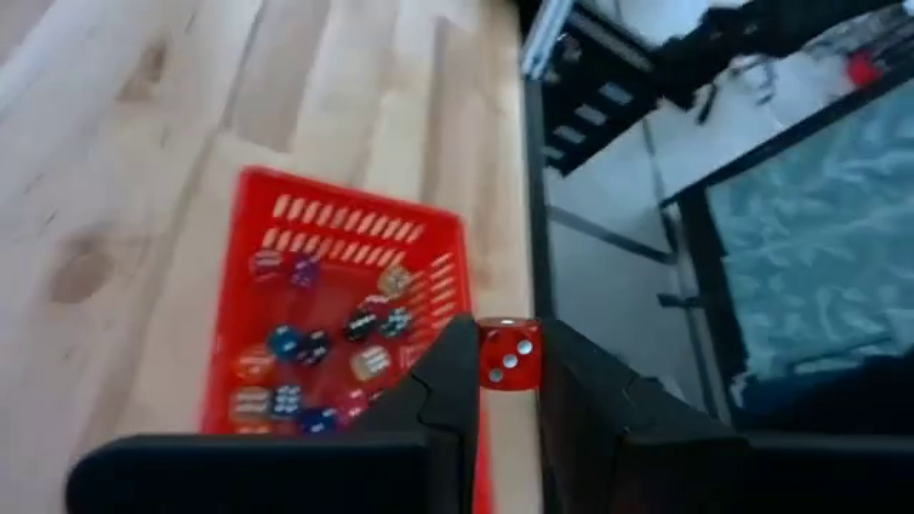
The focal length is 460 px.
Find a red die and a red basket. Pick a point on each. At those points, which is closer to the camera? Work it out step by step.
Red die: pixel (509, 334), depth ≈ 9.8 cm
Red basket: pixel (360, 230), depth ≈ 24.5 cm
Compare the depths: 9.8 < 24.5
Answer: red die
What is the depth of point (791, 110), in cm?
384.9
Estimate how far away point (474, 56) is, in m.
0.43
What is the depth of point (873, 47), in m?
4.05
